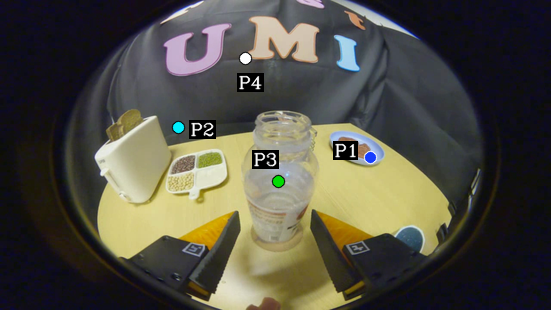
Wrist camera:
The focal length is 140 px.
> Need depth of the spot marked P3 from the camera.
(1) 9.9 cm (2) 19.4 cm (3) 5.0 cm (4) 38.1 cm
(1)
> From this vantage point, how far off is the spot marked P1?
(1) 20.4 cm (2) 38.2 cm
(2)
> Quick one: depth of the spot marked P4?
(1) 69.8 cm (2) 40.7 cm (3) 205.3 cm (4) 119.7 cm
(2)
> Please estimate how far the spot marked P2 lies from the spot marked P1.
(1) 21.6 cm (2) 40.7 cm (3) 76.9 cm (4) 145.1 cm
(3)
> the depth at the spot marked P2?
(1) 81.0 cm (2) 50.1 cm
(2)
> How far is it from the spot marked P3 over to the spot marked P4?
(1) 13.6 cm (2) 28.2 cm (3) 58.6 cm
(3)
